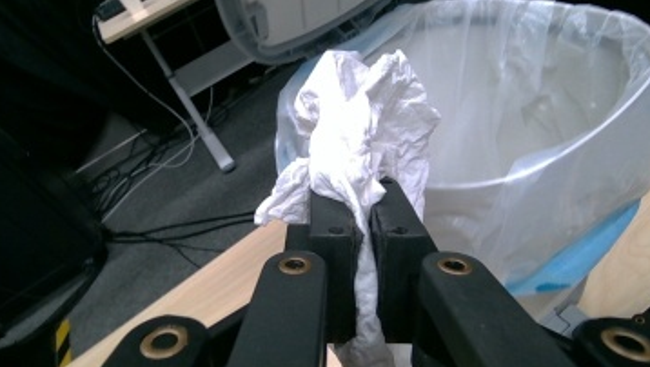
Of the spot at <22, 327> and the spot at <451, 89>, which has the smaller depth? spot at <451, 89>
whether the spot at <40, 351> is farther from the viewer than the spot at <273, 100>
True or false? False
I want to know how far the spot at <645, 198> is from the camera. Measure in cm. Digits only. 41
I want to know how far the spot at <180, 251> is from the camera. Measure in cm. Digits only. 152
